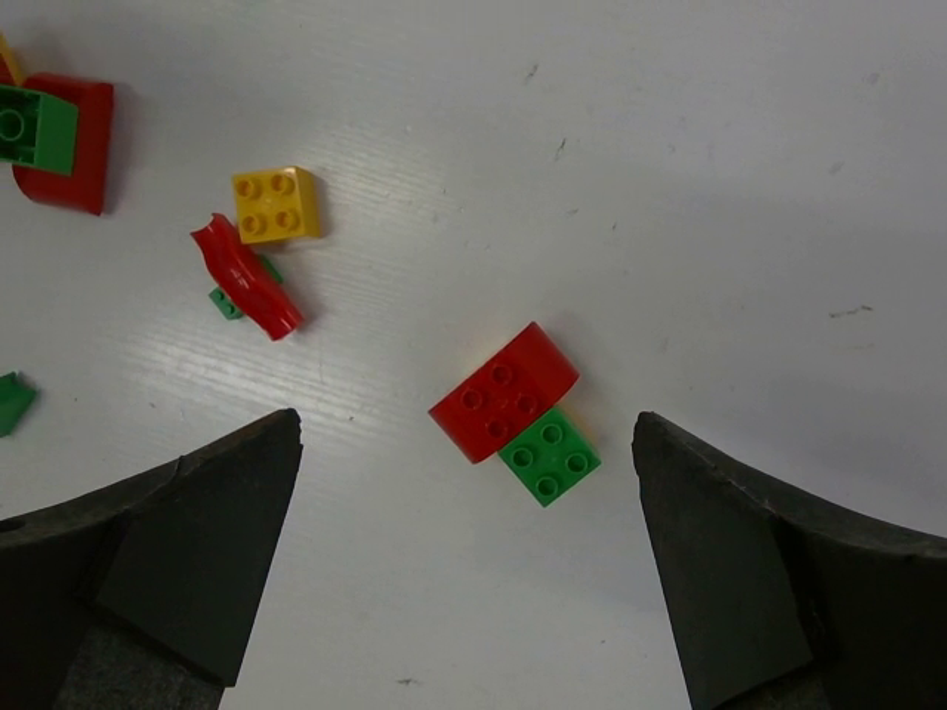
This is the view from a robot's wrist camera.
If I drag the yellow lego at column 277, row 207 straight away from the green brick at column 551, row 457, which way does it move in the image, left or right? left
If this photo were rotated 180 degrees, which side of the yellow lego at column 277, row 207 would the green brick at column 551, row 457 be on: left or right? left
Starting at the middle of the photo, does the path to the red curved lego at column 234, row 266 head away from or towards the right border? away from
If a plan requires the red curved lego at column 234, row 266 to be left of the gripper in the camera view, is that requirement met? yes
